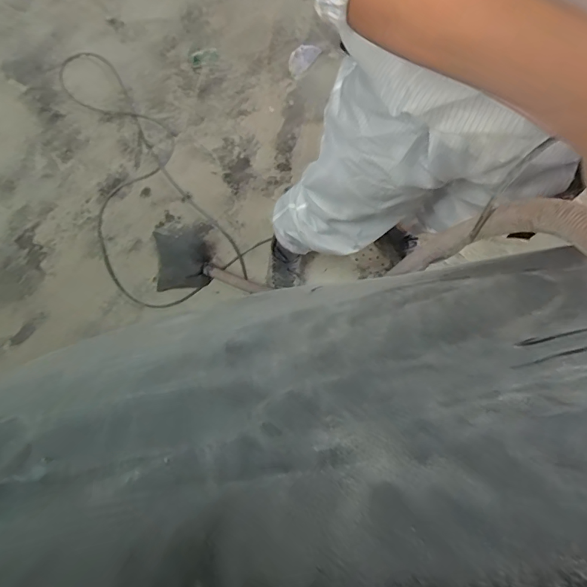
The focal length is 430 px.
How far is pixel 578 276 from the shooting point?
1.067 feet

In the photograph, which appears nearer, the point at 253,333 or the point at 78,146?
the point at 253,333

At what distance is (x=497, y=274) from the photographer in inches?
13.59

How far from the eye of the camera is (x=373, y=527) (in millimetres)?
204

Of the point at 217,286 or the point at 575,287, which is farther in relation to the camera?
the point at 217,286

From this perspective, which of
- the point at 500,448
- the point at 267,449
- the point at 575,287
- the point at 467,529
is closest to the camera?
the point at 467,529

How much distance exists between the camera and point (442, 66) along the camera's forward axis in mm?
261

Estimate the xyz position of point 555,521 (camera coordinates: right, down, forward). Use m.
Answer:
(0.122, 0.106, 0.200)

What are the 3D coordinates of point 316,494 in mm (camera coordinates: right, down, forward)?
(12, 106, 226)

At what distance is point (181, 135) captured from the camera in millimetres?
1402

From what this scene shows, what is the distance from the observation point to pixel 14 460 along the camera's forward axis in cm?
28.7

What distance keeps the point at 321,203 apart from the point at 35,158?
3.754 feet

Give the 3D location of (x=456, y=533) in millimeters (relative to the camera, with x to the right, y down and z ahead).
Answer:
(75, 110, 196)

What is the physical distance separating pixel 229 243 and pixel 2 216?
732 millimetres

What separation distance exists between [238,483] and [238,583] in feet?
0.183

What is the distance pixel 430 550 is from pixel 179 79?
1.614m

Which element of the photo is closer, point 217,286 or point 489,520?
point 489,520

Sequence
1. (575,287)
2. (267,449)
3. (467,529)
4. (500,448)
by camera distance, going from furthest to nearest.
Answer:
(575,287) → (267,449) → (500,448) → (467,529)

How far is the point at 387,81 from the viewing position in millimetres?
383

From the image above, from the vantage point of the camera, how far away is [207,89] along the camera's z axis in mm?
1446

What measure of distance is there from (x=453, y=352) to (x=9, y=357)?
4.620 feet

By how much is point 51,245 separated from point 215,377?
1284mm

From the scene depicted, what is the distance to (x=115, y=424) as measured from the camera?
0.295 m
